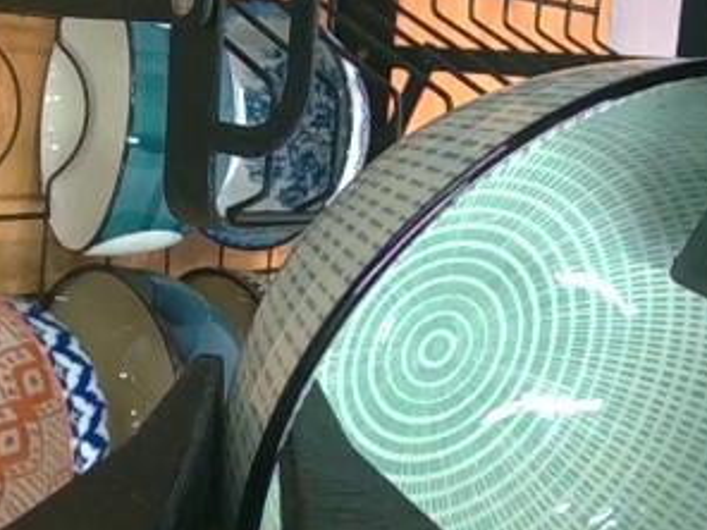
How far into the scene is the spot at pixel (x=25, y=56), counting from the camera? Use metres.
0.453
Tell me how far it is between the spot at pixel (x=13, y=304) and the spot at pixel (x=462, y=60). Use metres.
0.245
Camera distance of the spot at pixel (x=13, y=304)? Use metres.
0.390
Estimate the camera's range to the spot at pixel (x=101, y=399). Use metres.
0.397
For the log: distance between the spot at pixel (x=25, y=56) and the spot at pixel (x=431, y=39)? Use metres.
0.299
